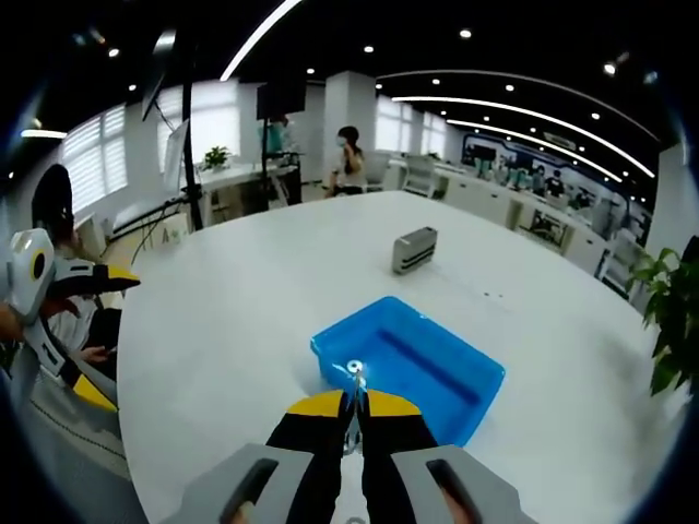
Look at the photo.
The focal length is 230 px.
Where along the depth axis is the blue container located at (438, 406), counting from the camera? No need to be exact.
20 centimeters

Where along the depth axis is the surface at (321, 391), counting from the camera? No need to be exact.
22 centimeters

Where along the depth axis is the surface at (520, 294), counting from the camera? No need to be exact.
39 centimeters

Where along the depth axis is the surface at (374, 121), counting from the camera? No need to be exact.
374 centimeters

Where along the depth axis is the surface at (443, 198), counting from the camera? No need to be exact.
266 centimeters

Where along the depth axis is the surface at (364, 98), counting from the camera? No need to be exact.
331 centimeters

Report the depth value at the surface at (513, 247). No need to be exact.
60 centimeters

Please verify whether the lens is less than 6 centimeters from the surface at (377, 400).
nope

